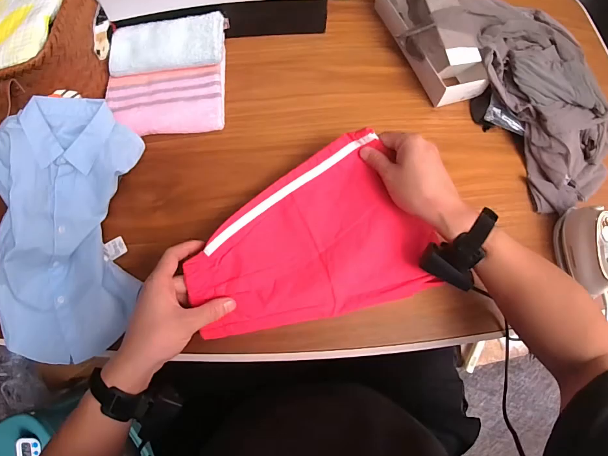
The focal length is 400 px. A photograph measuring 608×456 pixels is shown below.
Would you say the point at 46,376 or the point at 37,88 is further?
the point at 46,376

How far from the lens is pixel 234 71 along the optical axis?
0.571 meters

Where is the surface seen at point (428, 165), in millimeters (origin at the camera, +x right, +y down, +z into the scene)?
(138, -68, 424)

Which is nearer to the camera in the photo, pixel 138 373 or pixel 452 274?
pixel 138 373

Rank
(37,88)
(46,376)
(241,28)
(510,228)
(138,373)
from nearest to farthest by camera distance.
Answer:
(138,373) < (37,88) < (510,228) < (241,28) < (46,376)

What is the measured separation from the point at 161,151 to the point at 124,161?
7.3cm

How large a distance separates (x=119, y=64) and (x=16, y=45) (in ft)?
0.575

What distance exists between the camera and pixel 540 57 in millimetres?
503

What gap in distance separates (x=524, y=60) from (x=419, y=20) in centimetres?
17.4

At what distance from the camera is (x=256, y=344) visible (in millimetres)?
462

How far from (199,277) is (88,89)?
1.091 ft

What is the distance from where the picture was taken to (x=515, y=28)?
0.503 metres

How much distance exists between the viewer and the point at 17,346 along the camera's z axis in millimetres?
431

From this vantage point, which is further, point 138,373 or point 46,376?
point 46,376

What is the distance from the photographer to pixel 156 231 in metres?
0.510

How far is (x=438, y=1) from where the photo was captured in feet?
1.601

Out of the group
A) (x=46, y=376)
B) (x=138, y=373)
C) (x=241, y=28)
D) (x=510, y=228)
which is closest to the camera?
(x=138, y=373)

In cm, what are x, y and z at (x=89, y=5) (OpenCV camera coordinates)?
(-30.2, -31.5, 44.0)

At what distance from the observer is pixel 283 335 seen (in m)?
0.466

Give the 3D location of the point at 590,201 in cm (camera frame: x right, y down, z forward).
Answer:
(45.7, -3.9, 51.4)

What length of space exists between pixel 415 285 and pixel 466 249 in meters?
0.102

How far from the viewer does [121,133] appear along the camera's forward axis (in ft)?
1.567

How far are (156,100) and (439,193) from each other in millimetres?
401
